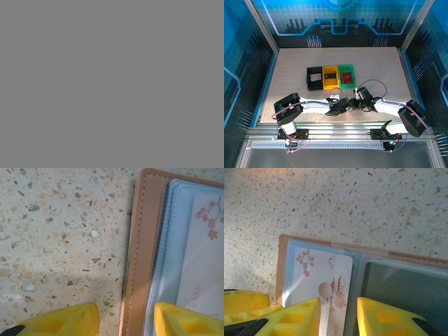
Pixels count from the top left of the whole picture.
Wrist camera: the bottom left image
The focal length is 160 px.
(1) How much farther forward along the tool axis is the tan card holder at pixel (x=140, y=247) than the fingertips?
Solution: 0.009 meters.
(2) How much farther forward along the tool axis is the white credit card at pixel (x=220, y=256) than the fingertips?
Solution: 0.013 meters.
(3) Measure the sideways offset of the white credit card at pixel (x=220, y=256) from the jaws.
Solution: Right by 0.055 meters.
